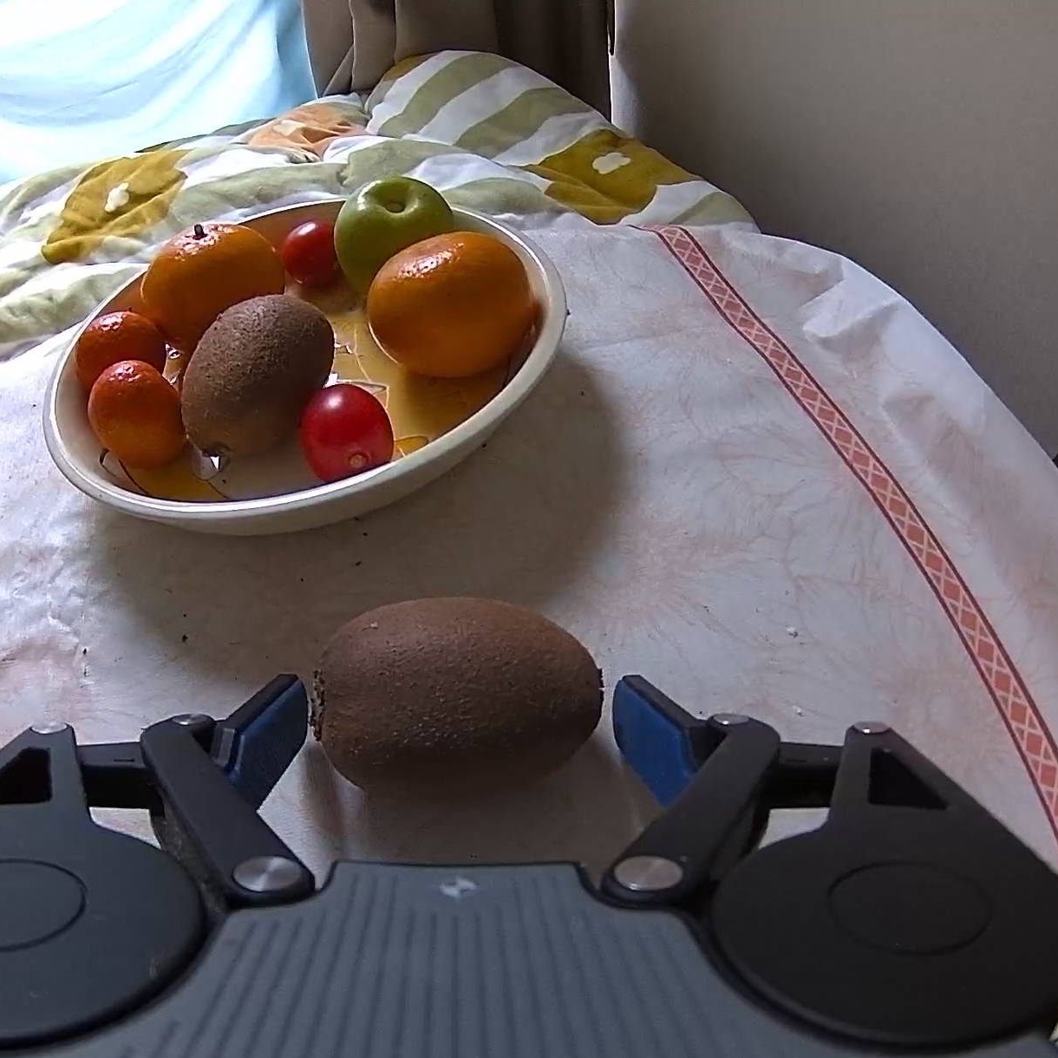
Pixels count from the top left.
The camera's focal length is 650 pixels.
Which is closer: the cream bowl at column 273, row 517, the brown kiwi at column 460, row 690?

brown kiwi

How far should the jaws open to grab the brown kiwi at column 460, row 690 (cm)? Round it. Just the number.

4

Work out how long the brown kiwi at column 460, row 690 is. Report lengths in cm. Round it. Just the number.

6

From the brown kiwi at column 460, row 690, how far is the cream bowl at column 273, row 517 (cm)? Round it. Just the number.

8

